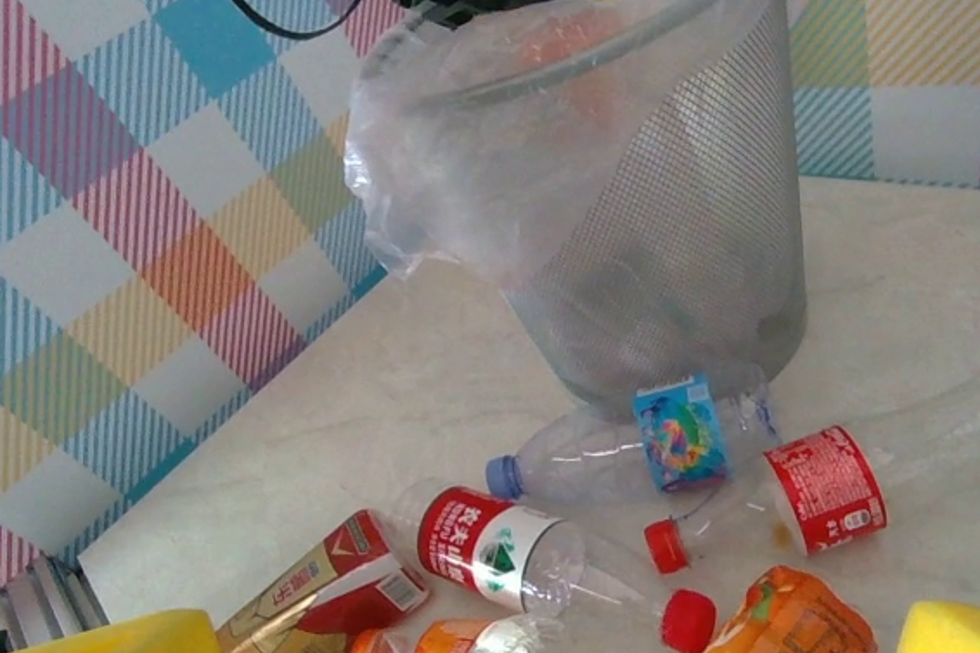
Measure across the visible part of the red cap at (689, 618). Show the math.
True span: about 3.2 cm
Endpoints: (678, 652), (698, 593)
Span in pixels = sqrt((698 - 678)^2 + (652 - 593)^2) = 62 px
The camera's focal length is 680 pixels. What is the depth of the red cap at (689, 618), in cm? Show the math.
Distance from the camera = focal length * true span / span in pixels = 680 * 3.2 / 62 = 35.1 cm
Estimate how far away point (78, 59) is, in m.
0.613
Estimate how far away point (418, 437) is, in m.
0.602
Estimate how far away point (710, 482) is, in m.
0.423
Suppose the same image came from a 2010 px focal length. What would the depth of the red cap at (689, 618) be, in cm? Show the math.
Distance from the camera = focal length * true span / span in pixels = 2010 * 3.2 / 62 = 103.7 cm
